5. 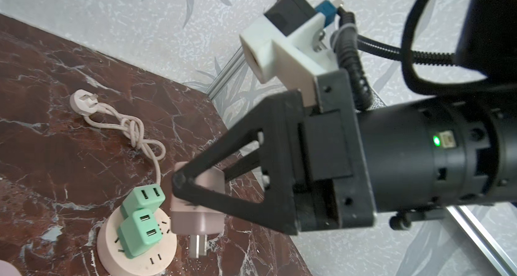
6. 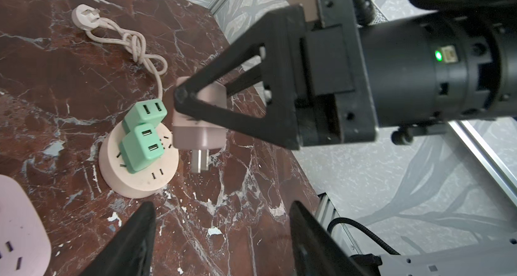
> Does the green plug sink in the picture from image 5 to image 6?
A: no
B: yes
A
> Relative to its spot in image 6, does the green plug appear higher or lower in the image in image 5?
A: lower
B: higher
A
